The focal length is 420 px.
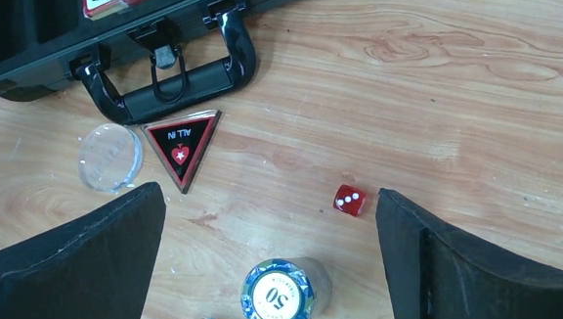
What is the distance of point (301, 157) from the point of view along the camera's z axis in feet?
1.012

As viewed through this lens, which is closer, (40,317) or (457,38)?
(40,317)

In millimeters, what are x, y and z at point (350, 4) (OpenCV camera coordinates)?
(54, -121, 323)

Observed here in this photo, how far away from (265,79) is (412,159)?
12.8 cm

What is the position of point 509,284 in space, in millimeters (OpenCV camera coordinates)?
(34, 18, 62)

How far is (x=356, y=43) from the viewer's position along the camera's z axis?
0.315 m

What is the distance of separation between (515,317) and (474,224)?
0.230 m

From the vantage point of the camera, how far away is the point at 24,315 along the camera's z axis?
0.073 metres

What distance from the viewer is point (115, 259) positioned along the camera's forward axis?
0.110m

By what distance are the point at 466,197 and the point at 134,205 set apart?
222mm

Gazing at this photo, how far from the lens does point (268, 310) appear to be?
226 millimetres

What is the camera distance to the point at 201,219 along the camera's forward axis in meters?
0.320

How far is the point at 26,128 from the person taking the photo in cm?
38.6

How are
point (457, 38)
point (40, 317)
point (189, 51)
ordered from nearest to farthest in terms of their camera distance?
point (40, 317) < point (457, 38) < point (189, 51)

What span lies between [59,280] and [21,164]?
35.3 centimetres

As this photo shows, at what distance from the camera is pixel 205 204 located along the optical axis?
32.1cm

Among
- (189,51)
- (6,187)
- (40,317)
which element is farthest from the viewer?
(6,187)

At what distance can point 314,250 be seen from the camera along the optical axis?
0.957 feet

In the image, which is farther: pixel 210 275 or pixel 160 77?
pixel 160 77

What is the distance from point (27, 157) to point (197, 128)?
17.3 centimetres

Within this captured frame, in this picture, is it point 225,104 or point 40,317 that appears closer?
point 40,317

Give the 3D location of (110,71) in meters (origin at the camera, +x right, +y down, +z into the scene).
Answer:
(-0.152, -0.078, 0.371)

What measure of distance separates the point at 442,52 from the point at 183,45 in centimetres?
20.8
